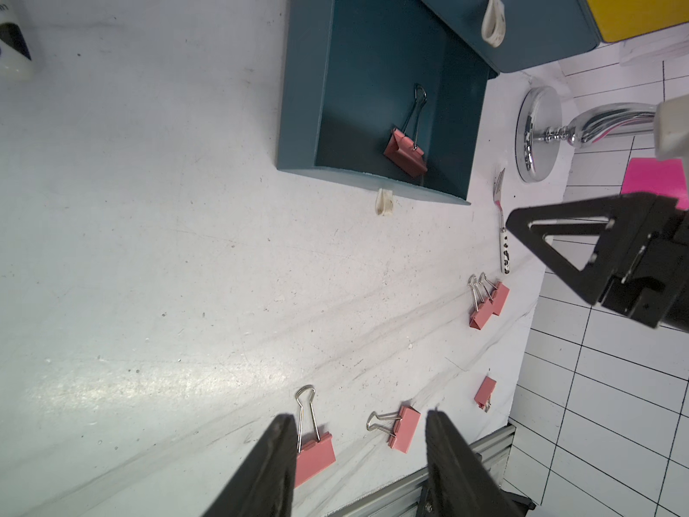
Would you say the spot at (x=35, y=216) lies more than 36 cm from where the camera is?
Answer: no
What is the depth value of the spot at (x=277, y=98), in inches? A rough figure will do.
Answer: 9 in
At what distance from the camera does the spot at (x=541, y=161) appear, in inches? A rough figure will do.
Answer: 20 in
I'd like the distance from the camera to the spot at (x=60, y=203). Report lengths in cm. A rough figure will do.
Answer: 16 cm
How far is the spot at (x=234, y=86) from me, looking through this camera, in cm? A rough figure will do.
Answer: 20 cm
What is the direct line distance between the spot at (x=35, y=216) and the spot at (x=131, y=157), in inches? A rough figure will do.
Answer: 2 in
